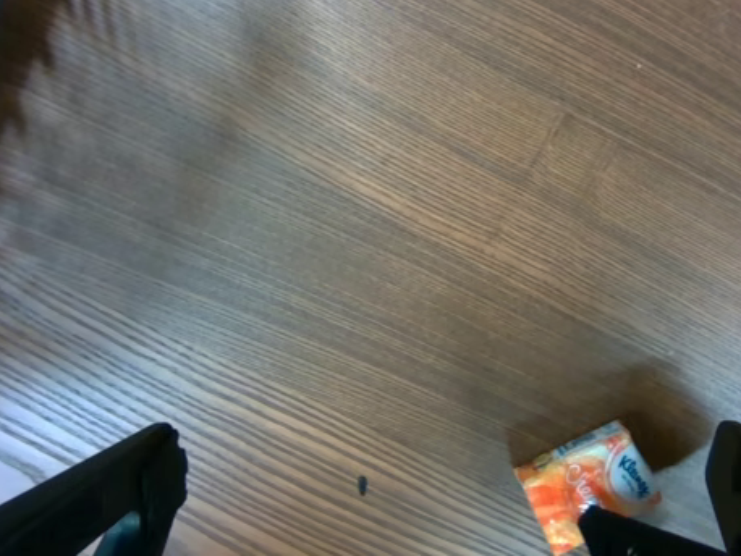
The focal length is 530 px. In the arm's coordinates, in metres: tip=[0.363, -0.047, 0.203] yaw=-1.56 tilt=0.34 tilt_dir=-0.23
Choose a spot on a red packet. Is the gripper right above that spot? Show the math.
Red packet: pixel (592, 474)
Spot straight below the gripper: (415, 278)
Error right in the image ~ 0.104 m
Error up in the image ~ -0.113 m
Image right, in the arm's axes = (cos(yaw), sin(yaw)) = (cos(-1.56), sin(-1.56)) = (0.011, -1.000)
Image up, in the arm's axes = (-sin(yaw), cos(yaw)) = (1.000, 0.011)
Move = error right * image right + error up * image up = 0.104 * (0.011, -1.000) + (-0.113) * (1.000, 0.011) = (-0.112, -0.105) m
New position = tip + move = (0.363, -0.047) + (-0.112, -0.105) = (0.251, -0.152) m
Distance to move = sqrt((-0.112)**2 + (-0.105)**2) = 0.154 m
Lined up (within 0.02 m)? 0.154 >= 0.02, so no
